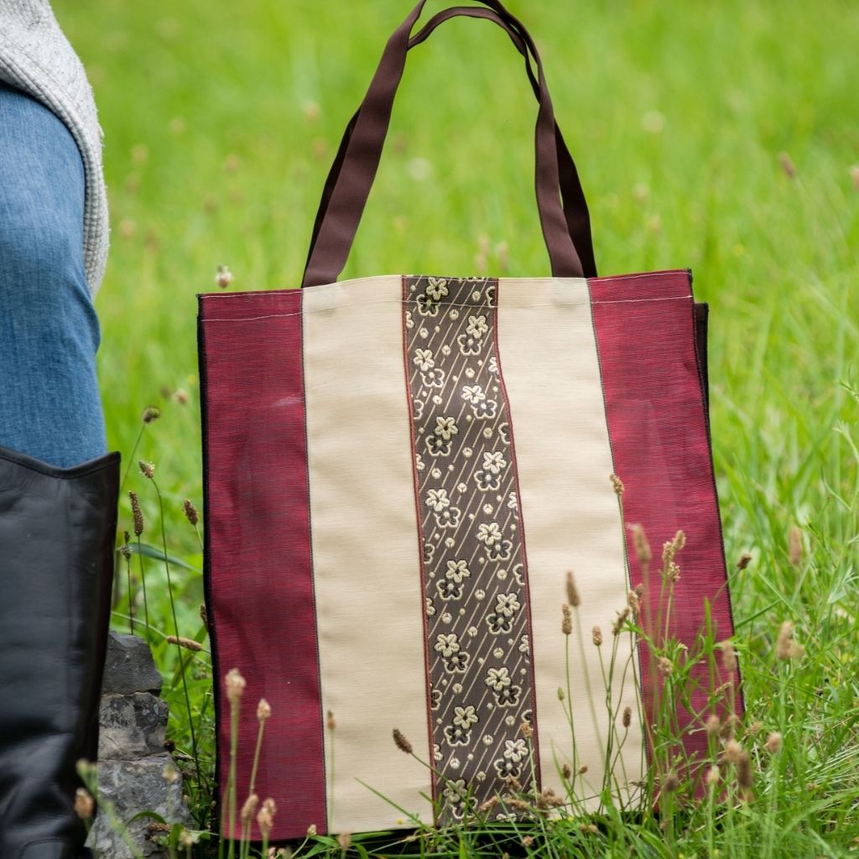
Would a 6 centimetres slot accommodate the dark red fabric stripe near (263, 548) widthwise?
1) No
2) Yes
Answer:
1) No
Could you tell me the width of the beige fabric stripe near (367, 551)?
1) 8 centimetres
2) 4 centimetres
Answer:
1) 8 centimetres
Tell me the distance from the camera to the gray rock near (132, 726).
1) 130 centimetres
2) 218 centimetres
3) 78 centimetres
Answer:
1) 130 centimetres
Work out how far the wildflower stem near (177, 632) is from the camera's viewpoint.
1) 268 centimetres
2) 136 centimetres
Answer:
2) 136 centimetres
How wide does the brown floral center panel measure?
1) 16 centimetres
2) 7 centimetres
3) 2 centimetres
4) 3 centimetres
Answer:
2) 7 centimetres
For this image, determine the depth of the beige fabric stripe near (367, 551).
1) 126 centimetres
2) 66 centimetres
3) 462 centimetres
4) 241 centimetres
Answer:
1) 126 centimetres
